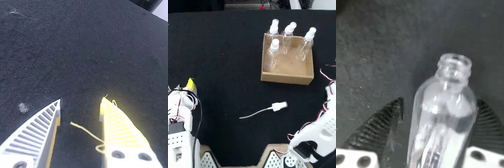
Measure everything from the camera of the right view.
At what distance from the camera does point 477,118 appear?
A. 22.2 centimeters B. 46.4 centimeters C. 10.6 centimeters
C. 10.6 centimeters
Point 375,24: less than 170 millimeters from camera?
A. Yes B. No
A. Yes
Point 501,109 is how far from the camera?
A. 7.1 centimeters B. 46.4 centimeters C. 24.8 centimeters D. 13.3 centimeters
D. 13.3 centimeters
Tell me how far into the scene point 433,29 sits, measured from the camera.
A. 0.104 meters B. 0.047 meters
A. 0.104 meters
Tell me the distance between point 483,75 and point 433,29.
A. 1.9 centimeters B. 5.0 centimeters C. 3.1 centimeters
B. 5.0 centimeters
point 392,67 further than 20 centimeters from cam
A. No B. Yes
A. No
